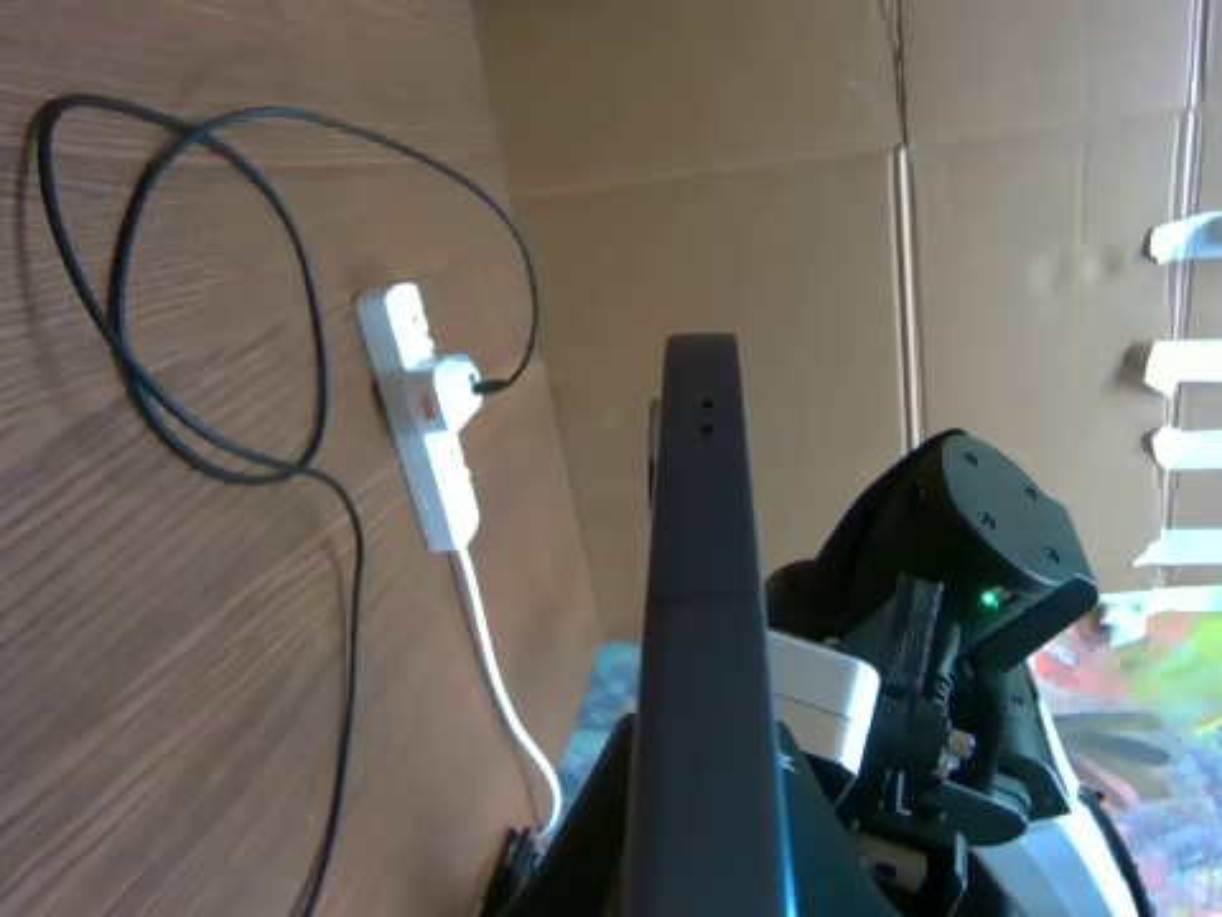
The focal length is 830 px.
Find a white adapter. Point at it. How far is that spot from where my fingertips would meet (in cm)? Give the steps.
Where the fingertips would meet: pixel (707, 753), depth ≈ 9.5 cm
White adapter: pixel (426, 383), depth ≈ 58.4 cm
Ahead = object depth - fingertip depth = 58.4 - 9.5 = 48.9 cm
Right of the fingertips ≈ -20.3 cm
Down from the fingertips ≈ -8.8 cm
Straight-line distance = √(ahead² + right² + down²) = √(48.9² + (-20.3)² + (-8.8)²) = 53.7 cm
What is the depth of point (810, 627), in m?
0.279
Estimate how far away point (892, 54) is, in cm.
85.2
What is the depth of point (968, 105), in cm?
86.3
